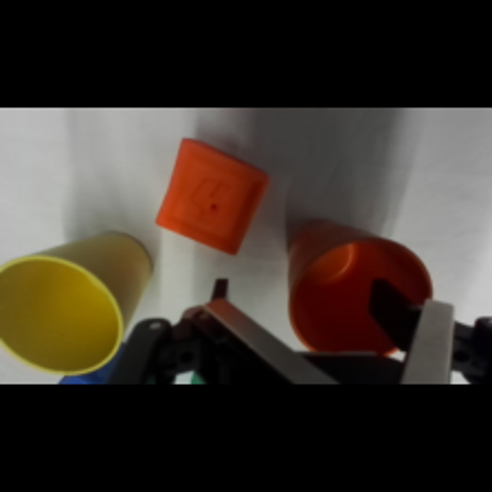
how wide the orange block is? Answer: 0.052 m
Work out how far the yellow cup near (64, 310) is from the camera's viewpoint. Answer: 0.199 m
